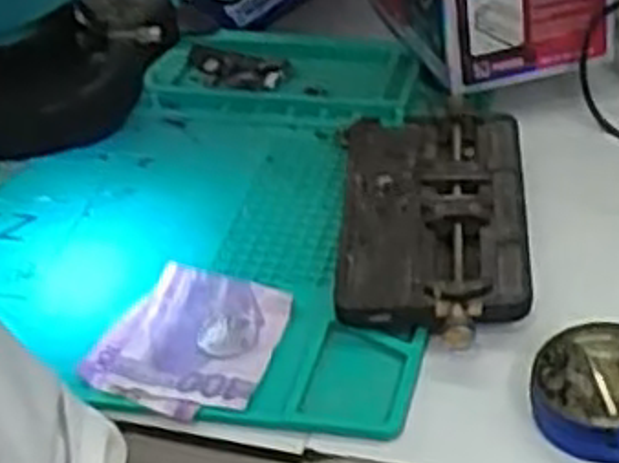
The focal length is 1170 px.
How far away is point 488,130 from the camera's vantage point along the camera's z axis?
23.01 inches

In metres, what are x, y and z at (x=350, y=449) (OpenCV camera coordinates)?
(0.017, 0.087, 0.467)

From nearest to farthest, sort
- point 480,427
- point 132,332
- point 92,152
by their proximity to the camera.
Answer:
point 480,427
point 132,332
point 92,152

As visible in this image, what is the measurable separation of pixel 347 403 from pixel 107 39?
0.180m

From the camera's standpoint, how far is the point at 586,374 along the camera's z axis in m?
0.463

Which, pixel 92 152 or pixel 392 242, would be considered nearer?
pixel 392 242

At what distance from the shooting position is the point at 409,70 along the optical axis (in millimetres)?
656

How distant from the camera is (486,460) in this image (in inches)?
17.85

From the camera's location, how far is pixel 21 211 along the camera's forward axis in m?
0.610

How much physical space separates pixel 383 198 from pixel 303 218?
4.4 centimetres

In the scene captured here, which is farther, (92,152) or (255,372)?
(92,152)

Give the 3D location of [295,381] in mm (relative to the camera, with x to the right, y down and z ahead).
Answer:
(-6, 64, 502)

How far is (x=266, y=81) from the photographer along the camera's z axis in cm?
68.5

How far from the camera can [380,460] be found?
1.521ft

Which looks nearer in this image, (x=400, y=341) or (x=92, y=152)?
(x=400, y=341)

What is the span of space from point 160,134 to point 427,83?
0.151 metres

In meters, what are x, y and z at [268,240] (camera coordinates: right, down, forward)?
(-0.020, 0.005, 0.574)

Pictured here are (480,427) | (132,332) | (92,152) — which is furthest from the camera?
(92,152)

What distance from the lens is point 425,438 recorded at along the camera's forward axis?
46.6cm

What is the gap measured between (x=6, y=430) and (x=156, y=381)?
154 mm

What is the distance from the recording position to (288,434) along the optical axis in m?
0.476

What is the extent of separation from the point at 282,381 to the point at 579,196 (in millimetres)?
186
